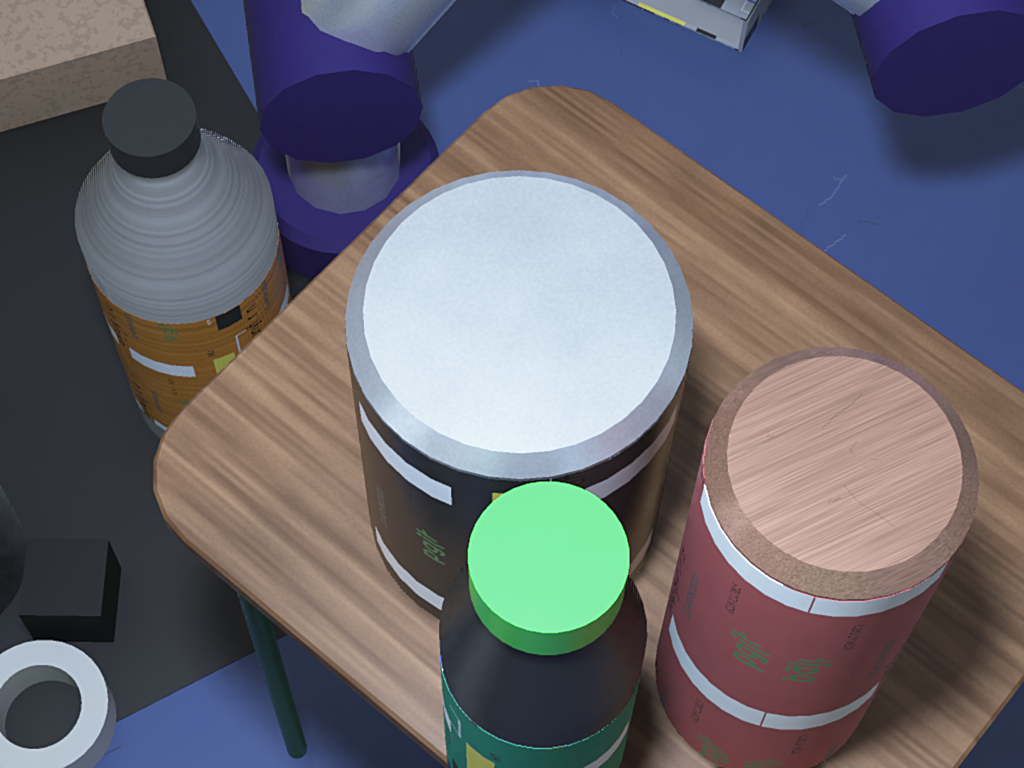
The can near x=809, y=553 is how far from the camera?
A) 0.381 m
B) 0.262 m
A

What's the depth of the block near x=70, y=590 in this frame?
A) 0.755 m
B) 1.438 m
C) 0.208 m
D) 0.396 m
A

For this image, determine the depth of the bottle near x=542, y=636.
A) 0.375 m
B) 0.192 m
A

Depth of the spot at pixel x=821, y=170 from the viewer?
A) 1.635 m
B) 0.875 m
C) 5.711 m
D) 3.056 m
B

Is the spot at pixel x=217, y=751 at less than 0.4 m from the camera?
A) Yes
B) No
B

